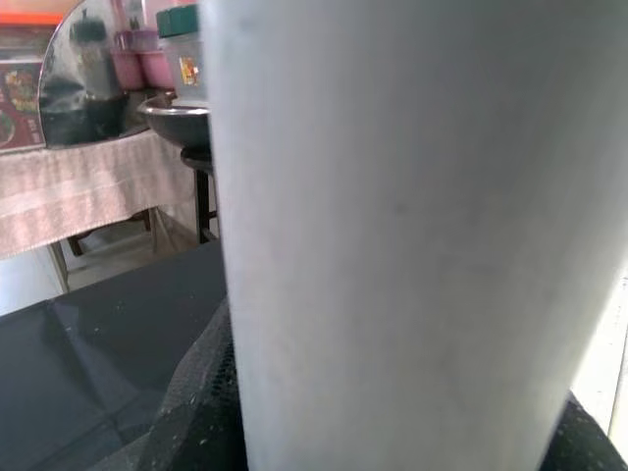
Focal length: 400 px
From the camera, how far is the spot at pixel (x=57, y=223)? about 0.663 metres
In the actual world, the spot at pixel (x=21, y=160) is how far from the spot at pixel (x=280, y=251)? about 0.715 metres
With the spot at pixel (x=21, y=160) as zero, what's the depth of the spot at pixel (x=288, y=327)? about -0.549 metres
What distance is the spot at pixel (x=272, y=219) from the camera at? about 0.049 metres
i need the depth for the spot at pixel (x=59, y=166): about 0.649 metres
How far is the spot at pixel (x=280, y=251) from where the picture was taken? about 0.050 metres
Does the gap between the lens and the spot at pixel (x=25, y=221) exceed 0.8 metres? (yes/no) no
